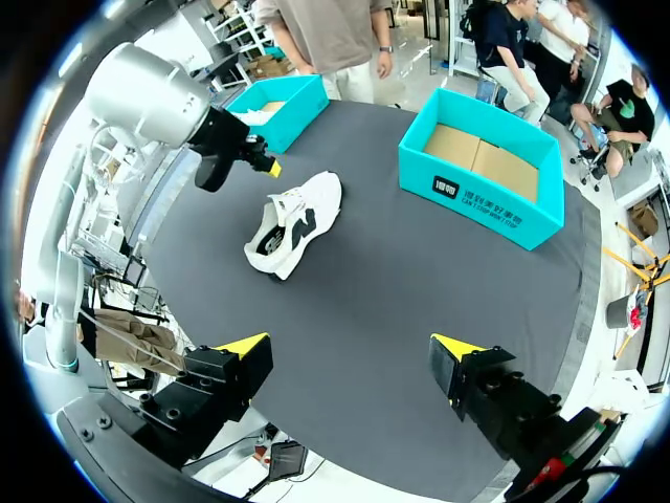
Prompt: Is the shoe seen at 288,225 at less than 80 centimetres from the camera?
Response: Yes.

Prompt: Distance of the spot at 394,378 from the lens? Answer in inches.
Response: 15.3

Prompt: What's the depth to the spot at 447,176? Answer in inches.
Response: 15.1

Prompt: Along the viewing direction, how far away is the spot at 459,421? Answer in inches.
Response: 12.9

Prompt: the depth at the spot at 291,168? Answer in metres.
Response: 0.609

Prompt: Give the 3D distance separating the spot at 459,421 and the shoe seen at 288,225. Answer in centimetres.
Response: 55.5

